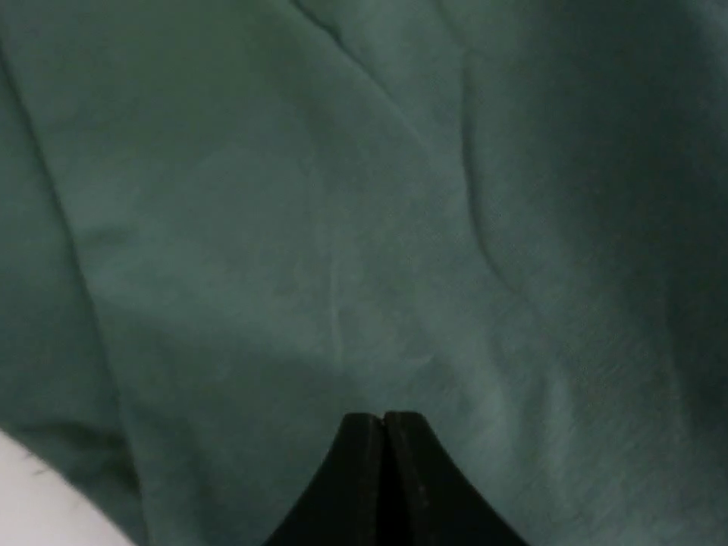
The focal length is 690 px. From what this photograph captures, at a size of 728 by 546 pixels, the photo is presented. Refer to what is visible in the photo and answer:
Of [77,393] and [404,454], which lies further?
[77,393]

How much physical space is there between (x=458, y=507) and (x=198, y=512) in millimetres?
94

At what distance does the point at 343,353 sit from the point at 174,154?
0.201 feet

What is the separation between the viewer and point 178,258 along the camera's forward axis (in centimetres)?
16.0

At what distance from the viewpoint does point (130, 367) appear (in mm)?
161

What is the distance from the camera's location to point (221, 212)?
0.522 ft

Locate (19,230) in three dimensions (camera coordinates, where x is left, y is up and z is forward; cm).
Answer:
(8.2, 1.0, 16.4)

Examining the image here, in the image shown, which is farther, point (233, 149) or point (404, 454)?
point (233, 149)

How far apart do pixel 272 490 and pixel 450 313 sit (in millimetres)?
57

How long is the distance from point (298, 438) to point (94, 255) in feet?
0.211

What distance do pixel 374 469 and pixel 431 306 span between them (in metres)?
0.062

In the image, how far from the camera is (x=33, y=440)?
0.530 feet

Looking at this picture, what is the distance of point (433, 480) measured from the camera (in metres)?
0.090

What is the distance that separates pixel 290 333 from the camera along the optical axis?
156 millimetres

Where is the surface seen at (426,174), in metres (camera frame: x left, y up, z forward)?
(-0.014, 0.022, 0.153)

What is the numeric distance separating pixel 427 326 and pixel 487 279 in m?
0.017

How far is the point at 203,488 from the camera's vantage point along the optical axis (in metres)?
0.159

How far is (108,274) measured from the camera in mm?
161

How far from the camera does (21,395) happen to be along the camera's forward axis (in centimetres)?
16.2

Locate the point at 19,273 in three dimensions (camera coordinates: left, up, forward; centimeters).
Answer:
(8.2, 0.0, 16.4)

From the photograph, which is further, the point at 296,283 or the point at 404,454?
the point at 296,283
